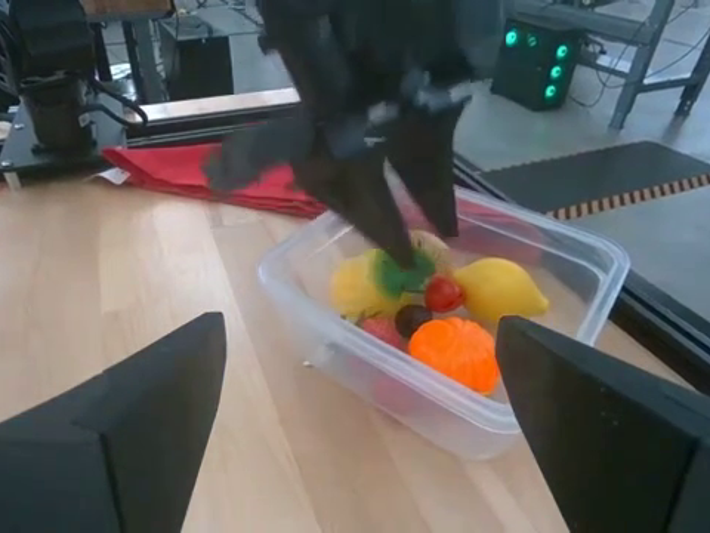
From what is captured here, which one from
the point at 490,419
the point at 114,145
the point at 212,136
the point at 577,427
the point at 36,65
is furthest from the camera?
the point at 212,136

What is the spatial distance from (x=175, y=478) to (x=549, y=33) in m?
3.374

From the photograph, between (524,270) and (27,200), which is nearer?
(524,270)

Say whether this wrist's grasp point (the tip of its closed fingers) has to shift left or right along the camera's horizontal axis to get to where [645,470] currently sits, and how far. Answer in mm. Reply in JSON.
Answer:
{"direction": "right", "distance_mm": 38}

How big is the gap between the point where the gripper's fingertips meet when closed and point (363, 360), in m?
0.153

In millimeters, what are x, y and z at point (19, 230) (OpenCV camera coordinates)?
(-301, -33, 404)

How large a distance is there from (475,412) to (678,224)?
227.3 cm

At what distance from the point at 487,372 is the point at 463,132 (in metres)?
2.677

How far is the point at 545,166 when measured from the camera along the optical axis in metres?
2.452

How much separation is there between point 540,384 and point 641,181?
266.7cm

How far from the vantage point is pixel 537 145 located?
8.702 feet

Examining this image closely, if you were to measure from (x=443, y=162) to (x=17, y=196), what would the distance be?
42.5cm

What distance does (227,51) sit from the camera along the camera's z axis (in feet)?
7.151

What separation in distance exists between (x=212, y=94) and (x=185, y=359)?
239.8 centimetres

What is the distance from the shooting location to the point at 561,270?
32.8 cm

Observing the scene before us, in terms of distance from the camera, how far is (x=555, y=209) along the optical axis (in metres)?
2.123

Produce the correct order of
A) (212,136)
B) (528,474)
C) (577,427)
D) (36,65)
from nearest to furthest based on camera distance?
(577,427) → (528,474) → (36,65) → (212,136)

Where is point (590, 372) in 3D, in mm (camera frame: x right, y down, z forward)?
(37, 17, 79)

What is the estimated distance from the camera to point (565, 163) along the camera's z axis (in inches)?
98.07

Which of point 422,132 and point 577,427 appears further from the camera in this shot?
point 422,132

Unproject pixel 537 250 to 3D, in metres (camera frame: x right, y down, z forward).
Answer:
(0.122, -0.011, 0.333)

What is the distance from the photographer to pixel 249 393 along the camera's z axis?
0.285 metres

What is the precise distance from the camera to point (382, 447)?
26.5 cm

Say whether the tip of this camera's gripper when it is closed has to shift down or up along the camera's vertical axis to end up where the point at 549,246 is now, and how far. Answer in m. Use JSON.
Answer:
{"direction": "up", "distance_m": 0.030}

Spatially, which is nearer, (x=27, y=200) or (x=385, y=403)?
(x=385, y=403)

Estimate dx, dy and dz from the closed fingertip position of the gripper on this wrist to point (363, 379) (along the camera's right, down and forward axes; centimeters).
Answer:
(0.3, 4.6, 16.2)

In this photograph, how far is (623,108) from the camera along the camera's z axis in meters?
2.893
